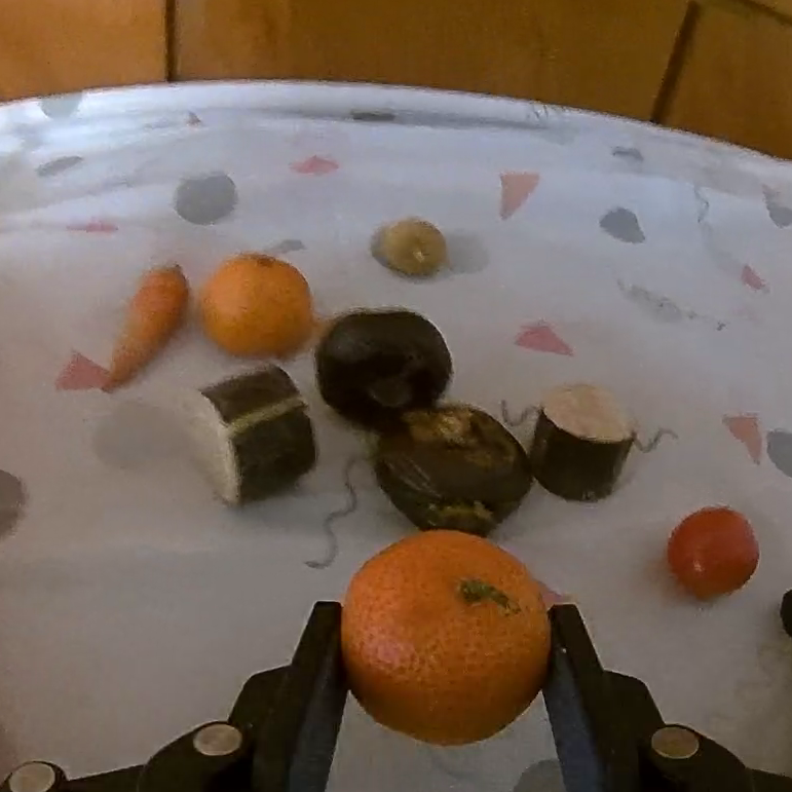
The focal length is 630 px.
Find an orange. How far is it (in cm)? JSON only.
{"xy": [446, 637], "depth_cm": 9.5}
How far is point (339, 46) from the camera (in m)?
0.371
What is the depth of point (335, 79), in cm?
38.8
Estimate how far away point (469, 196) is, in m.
0.311
